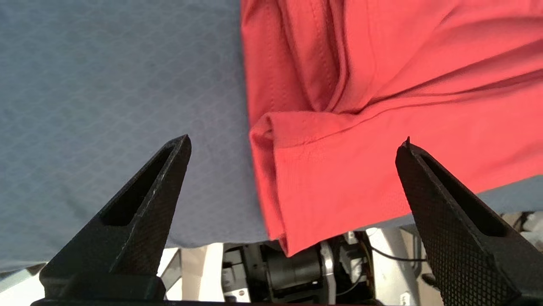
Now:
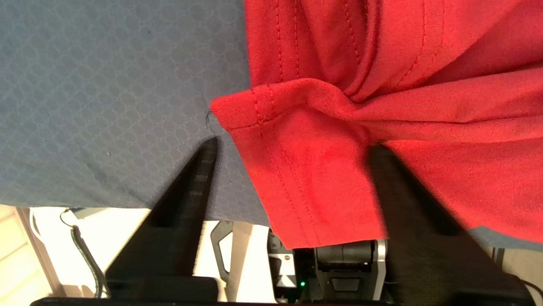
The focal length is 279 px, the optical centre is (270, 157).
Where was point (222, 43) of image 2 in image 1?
[220, 73]
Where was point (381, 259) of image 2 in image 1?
[329, 272]
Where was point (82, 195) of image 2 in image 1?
[44, 243]
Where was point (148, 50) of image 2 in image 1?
[150, 80]
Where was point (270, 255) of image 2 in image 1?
[225, 293]
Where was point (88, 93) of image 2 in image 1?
[80, 125]
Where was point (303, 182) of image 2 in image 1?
[295, 182]
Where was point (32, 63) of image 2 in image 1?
[14, 98]
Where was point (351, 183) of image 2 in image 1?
[331, 177]
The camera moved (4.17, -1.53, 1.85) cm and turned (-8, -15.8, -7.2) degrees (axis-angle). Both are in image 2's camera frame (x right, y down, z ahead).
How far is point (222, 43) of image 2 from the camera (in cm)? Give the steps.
Match in image 1: (220, 73)
Lens distortion: small
With the camera's turn undone = (220, 73) rotated by (8, 15.8, 7.2) degrees = (311, 28)
Disparity in x = 311 - 222 = 89 px
Pixels from centre = 311 - 270 = 41 px
Depth = (focal length × move right - pixels from centre × move ahead) / disparity = (279 × 4.17 - 41 × 1.85) / 89 = (1163.43 - 75.85) / 89 = 1087.58 / 89 = 12.2 cm
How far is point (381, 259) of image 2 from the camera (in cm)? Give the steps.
Match in image 1: (329, 272)
Lens distortion: small
With the camera's turn undone = (329, 272) rotated by (8, 15.8, 7.2) degrees = (397, 249)
Disparity in x = 397 - 381 = 16 px
Pixels from centre = 397 - 270 = 127 px
Depth = (focal length × move right - pixels from centre × move ahead) / disparity = (279 × 4.17 - 127 × 1.85) / 16 = (1163.43 - 234.95) / 16 = 928.48 / 16 = 58.0 cm
